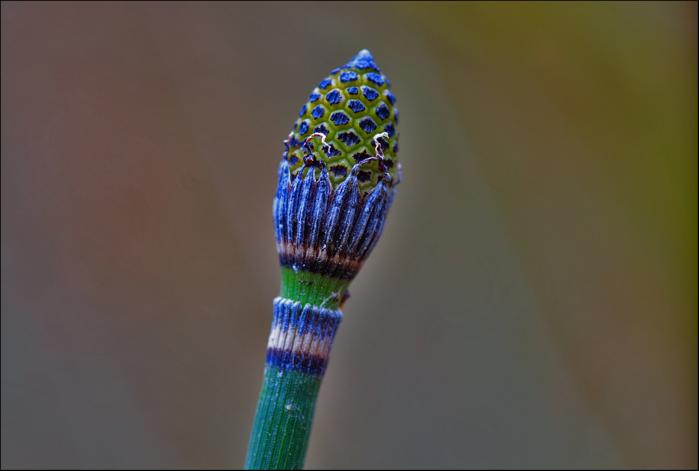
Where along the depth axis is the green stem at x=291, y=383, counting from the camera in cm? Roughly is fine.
5 centimeters.
